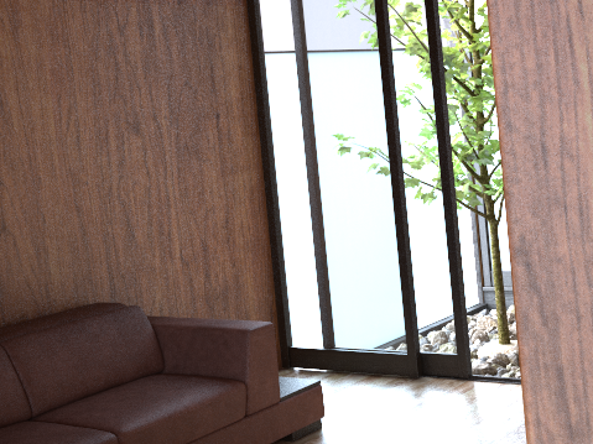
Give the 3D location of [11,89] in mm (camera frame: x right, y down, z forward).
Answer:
(-1065, -497, 4125)

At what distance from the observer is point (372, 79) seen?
4.85 m

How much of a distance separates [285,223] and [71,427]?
6.40ft

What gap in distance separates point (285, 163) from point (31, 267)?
4.79 feet

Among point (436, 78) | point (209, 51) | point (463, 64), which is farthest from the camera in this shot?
point (463, 64)

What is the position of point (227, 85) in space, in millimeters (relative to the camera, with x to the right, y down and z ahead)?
(-322, -634, 5088)

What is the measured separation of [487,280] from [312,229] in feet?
7.09

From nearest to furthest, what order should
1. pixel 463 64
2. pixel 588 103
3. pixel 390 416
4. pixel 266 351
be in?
1. pixel 588 103
2. pixel 266 351
3. pixel 390 416
4. pixel 463 64

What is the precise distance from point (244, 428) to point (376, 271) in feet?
4.20

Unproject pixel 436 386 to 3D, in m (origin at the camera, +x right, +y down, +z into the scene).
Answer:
(0.60, 0.70, 4.76)

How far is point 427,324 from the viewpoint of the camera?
194 inches

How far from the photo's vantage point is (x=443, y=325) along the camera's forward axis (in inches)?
192

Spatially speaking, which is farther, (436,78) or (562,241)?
(436,78)

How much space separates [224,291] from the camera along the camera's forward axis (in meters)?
5.06

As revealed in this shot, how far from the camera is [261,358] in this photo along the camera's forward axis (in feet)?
13.2

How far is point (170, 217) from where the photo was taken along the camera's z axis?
4785 mm

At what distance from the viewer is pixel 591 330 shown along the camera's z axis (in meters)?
0.29

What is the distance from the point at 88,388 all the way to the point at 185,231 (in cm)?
112

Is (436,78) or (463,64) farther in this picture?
(463,64)

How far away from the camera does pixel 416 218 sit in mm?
4873

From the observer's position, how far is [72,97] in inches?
171

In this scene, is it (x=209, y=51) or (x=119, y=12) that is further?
(x=209, y=51)

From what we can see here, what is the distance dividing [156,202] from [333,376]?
118 cm
